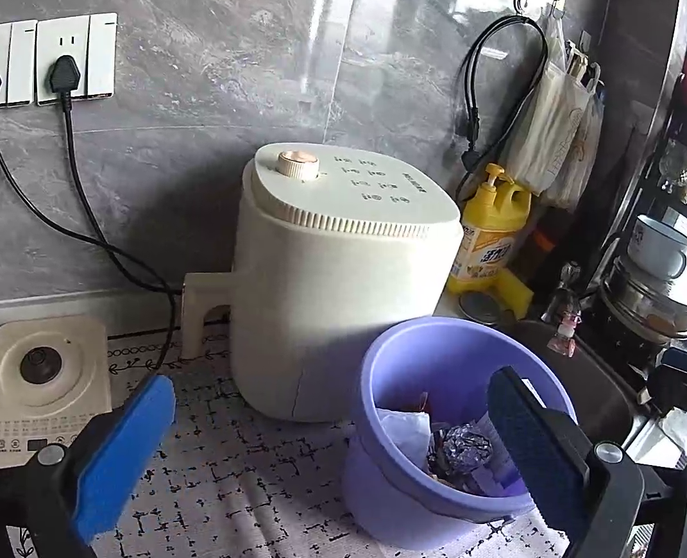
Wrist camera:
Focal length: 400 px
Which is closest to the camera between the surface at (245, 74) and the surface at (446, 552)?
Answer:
the surface at (446, 552)
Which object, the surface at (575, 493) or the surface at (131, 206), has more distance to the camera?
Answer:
the surface at (131, 206)
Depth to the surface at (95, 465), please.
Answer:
0.067 m
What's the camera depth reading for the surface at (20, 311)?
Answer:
0.382 m
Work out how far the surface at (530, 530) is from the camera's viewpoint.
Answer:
0.340 m
